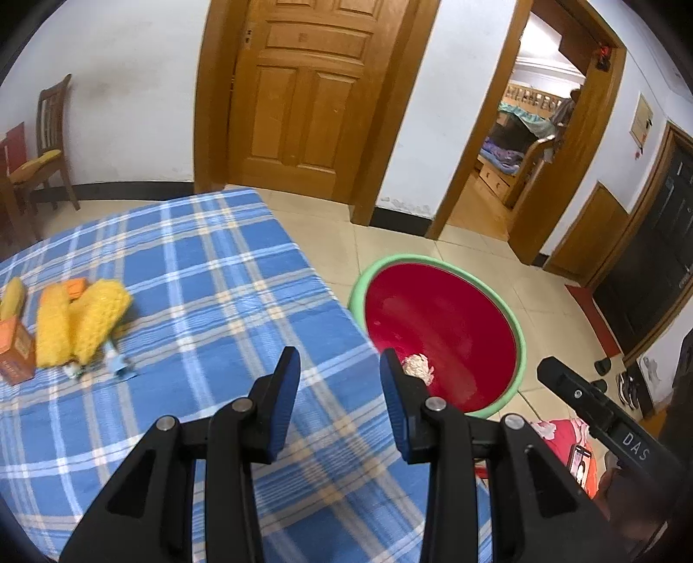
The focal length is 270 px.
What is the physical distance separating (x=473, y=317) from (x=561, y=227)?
5.883 ft

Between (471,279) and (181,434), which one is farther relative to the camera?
(471,279)

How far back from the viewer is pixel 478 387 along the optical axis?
13.28 inches

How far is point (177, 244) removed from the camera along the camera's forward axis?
0.26m

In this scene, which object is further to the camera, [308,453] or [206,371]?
[206,371]

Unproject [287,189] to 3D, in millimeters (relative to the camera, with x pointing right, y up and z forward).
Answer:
(-335, 577, 1489)

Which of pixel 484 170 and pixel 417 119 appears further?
pixel 484 170

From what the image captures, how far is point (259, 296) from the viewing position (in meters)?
0.24

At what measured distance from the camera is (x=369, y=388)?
0.20 meters

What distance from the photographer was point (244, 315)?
0.22m

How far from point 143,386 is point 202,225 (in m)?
0.21

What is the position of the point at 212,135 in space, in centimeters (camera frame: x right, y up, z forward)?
(-65.4, 75.6, 105.8)

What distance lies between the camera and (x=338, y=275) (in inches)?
43.86

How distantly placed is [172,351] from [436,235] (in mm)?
1527

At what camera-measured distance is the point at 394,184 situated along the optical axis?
126.6 centimetres

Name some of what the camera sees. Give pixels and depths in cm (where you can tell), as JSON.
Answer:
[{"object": "closed wooden door", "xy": [303, 91], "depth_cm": 108.8}, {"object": "blue plaid tablecloth", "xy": [217, 282], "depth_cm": 24.0}, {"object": "orange box", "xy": [15, 353]}, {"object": "small blue wrapper", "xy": [117, 362]}]

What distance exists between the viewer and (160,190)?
3.829ft

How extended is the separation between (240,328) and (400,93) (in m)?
1.18
